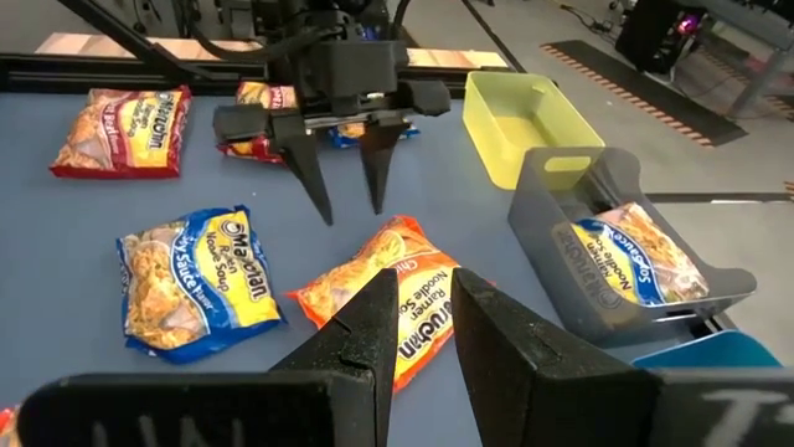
<question>which object is closer to the fingertips, the blue bin at (726, 349) or the grey bin at (577, 180)? just the name please. Format: JSON</question>
<answer>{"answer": "blue bin"}</answer>
<question>To be at the packet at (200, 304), must the grey bin at (577, 180) go farther from the camera or closer to it? Format: JSON</question>
<answer>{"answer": "closer"}</answer>
<question>On the screen, which way vertically is the grey bin at (577, 180) from the packet? Up or down? Format: JSON</question>
<answer>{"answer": "up"}</answer>
<question>If the packet stays put, which way does the blue bin at (726, 349) go to reach it, right or left? Format: JSON</question>
<answer>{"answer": "left"}</answer>
